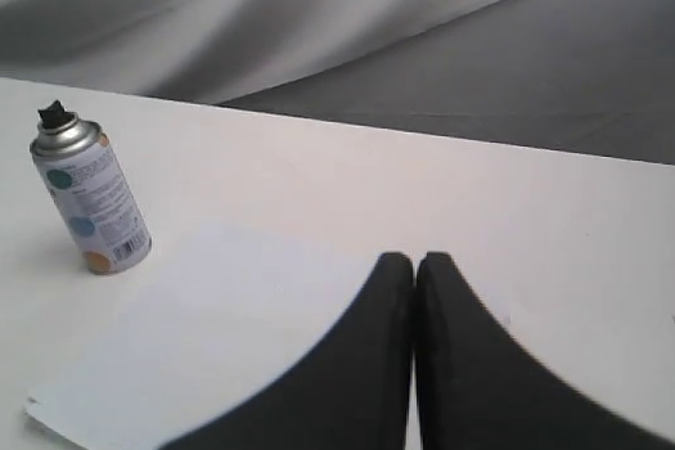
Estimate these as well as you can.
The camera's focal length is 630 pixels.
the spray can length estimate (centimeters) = 15.9
